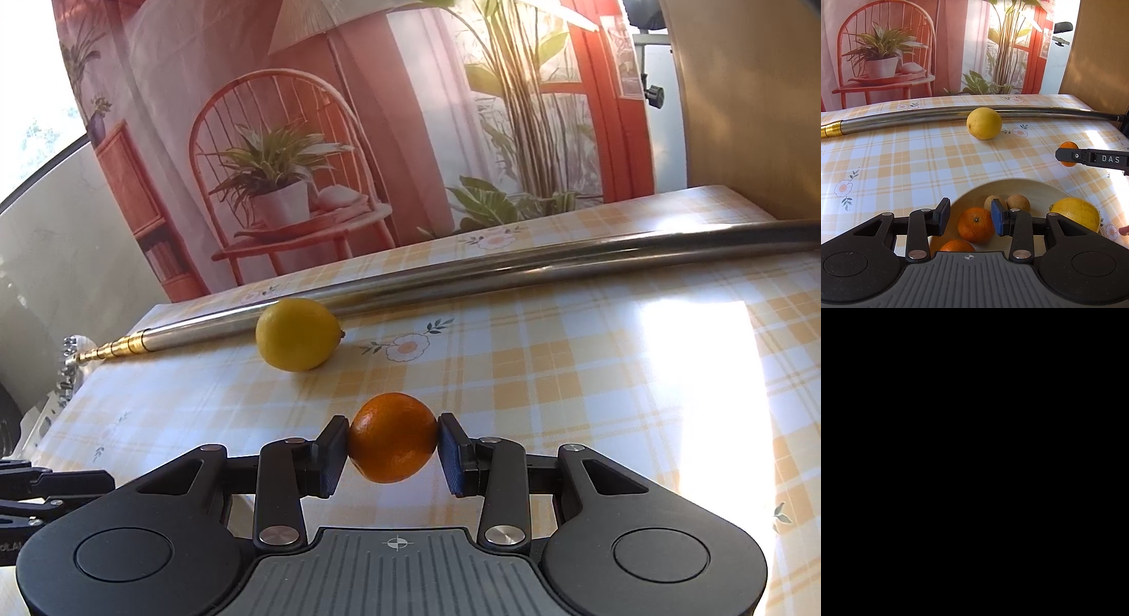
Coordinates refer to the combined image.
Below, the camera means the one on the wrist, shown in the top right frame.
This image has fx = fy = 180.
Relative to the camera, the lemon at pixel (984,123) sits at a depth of 278 mm.
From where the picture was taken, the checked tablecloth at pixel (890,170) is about 233 mm away.
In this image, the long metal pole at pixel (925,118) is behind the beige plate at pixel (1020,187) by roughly 113 mm.
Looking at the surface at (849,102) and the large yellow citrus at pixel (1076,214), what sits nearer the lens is the large yellow citrus at pixel (1076,214).
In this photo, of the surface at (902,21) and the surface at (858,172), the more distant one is the surface at (902,21).
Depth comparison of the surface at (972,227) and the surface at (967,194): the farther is the surface at (967,194).
